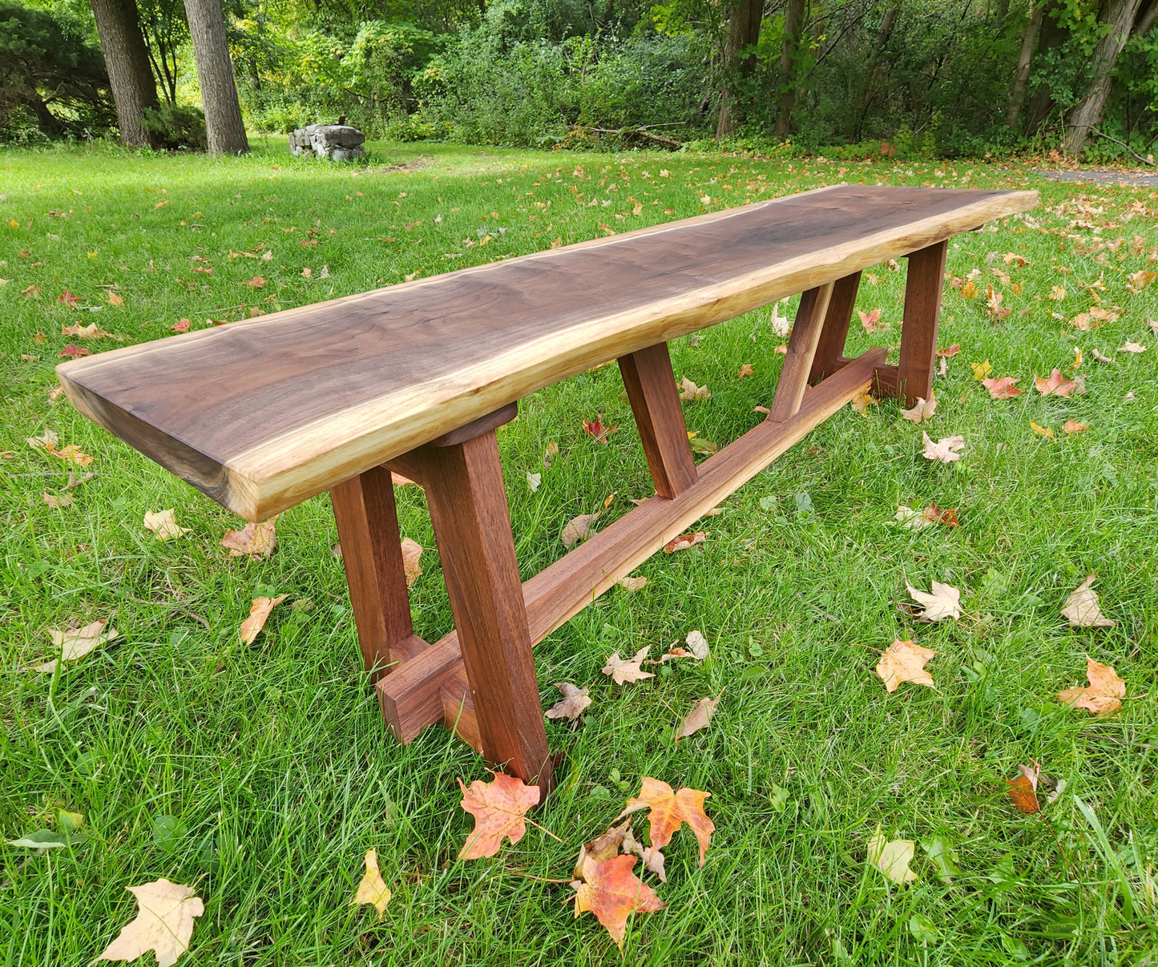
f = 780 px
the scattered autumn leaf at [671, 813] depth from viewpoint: 1.10 m
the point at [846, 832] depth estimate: 1.09 m
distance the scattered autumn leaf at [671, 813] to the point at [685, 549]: 0.64 m
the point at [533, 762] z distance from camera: 1.11 m
